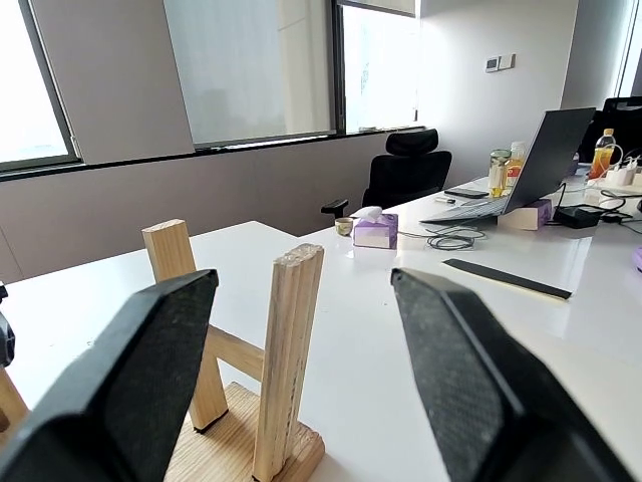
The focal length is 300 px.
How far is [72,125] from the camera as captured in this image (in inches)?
44.36

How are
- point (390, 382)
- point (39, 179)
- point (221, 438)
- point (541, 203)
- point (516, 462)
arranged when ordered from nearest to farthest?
point (516, 462)
point (221, 438)
point (390, 382)
point (541, 203)
point (39, 179)

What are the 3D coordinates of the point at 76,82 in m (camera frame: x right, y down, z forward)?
(-0.859, -0.637, 1.094)

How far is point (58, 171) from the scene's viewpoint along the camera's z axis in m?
1.13

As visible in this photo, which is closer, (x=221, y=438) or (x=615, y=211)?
(x=221, y=438)

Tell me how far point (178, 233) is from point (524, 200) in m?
0.87

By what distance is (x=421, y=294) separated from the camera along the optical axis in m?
0.08

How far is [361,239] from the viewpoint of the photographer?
0.79m

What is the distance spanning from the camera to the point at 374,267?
0.68 m

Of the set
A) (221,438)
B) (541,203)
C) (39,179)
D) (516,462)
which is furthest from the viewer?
(39,179)

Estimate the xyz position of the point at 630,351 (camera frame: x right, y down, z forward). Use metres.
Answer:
(0.413, 0.122, 0.391)

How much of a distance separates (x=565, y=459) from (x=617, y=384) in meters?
0.45

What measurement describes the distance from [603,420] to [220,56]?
1.79 meters

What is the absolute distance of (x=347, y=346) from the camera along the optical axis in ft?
1.45

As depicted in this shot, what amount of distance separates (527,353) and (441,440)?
30 mm

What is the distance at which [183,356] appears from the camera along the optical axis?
80 millimetres

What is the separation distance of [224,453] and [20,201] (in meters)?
1.30

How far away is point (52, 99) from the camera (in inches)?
44.12

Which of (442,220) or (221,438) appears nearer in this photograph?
(221,438)

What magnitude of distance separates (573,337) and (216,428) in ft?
1.58

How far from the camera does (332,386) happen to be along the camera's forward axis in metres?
0.38

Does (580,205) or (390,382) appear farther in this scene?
(580,205)

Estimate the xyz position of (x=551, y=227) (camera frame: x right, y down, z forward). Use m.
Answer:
(0.630, -0.083, 0.808)
